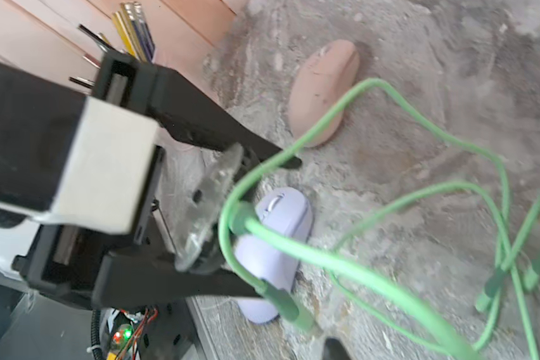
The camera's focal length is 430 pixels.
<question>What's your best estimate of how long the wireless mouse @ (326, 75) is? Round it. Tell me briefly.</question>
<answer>Maybe 9 cm.</answer>
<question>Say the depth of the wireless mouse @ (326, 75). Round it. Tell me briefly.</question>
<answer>The wireless mouse @ (326, 75) sits about 41 cm away.</answer>
